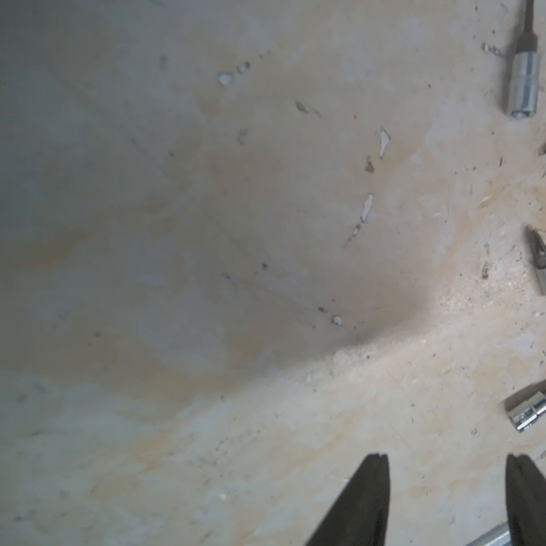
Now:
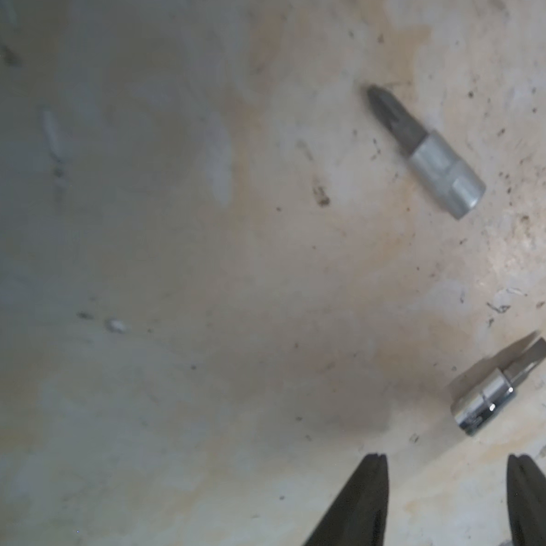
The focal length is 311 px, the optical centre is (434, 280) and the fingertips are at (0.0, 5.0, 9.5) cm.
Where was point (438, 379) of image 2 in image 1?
[502, 393]
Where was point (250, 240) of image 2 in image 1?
[438, 287]
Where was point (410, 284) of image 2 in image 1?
[509, 331]
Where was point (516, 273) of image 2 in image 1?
out of view
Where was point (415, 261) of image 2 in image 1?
[516, 319]
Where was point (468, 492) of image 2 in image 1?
[490, 479]
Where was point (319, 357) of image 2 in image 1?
[443, 365]
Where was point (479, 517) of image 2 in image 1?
[490, 500]
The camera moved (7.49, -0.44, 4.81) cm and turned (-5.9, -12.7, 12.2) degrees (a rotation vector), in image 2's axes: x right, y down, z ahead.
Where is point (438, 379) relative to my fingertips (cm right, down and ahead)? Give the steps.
Same point in image 1: (502, 393)
Lens distortion: small
Corrected for the turn = (502, 393) rotated by (5.9, 12.7, -12.2) degrees = (596, 341)
Parallax in x = 596 - 438 = 158 px
Pixels from centre = 596 - 434 = 162 px
Depth = (focal length * move right - pixels from centre * move ahead) / parallax = (311 * 7.49 - 162 * 4.81) / 158 = (2329.39 - 779.22) / 158 = 1550.17 / 158 = 9.8 cm
Right of the camera ~ 0.1 cm
Down from the camera ~ 2.9 cm
Offset = (right, down, depth) - fingertips = (0.1, 2.9, 9.8) - (0.0, 5.0, 9.5) = (0.1, -2.1, 0.3) cm
Would closing now pinch that exact spot? maybe
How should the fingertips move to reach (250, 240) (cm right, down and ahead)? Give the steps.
Same point in image 1: (438, 287)
Lens distortion: small
Corrected for the turn = (438, 287) rotated by (5.9, 12.7, -12.2) degrees = (506, 246)
Parallax in x = 506 - 250 = 256 px
Pixels from centre = 506 - 434 = 72 px
Depth = (focal length * move right - pixels from centre * move ahead) / parallax = (311 * 7.49 - 72 * 4.81) / 256 = (2329.39 - 346.32) / 256 = 1983.07 / 256 = 7.7 cm
Right of the camera = (x - centre x) * depth / focal length = (250 - 434) * 7.7 / 311 = -4.6 cm
Down from the camera = (y - centre y) * depth / focal length = (240 - 280) * 7.7 / 311 = -1.0 cm
Offset = (right, down, depth) - fingertips = (-4.6, -1.0, 7.7) - (0.0, 5.0, 9.5) = (-4.6, -6.0, -1.8) cm
Would closing now pinch that exact spot? no
